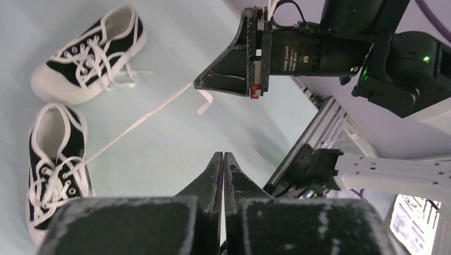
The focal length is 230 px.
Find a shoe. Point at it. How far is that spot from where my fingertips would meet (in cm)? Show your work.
Where the fingertips would meet: pixel (223, 155), depth ≈ 14.9 cm
Shoe: pixel (78, 71), depth ≈ 41.4 cm
Forward = object depth − fingertip depth = 41.4 − 14.9 = 26.5 cm
Right of the fingertips ≈ -26.8 cm
Down from the fingertips ≈ -12.0 cm
Distance = √(forward² + right² + down²) = √(26.5² + (-26.8)² + (-12.0)²) = 39.6 cm
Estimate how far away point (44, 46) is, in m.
0.443
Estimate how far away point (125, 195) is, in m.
0.433
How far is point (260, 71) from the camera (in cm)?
26.9
